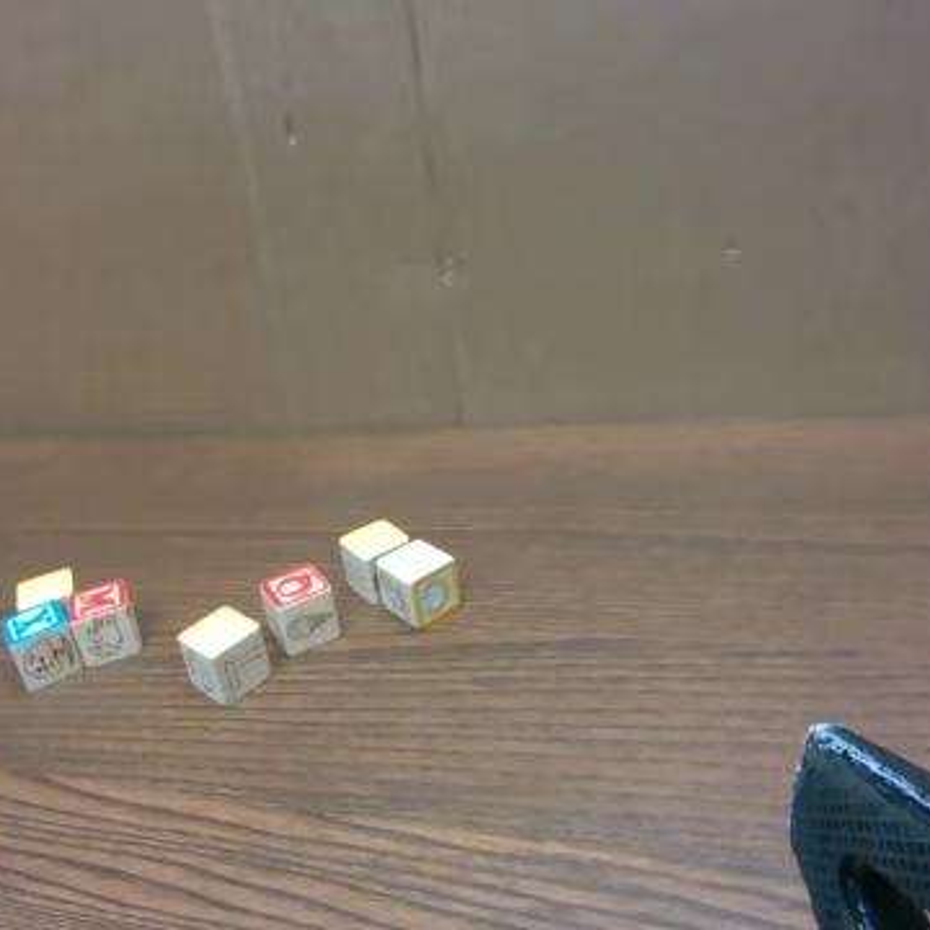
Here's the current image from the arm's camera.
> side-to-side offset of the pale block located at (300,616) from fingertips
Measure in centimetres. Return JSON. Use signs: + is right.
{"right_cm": -4.3}
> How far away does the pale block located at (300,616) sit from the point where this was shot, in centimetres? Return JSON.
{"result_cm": 41.8}
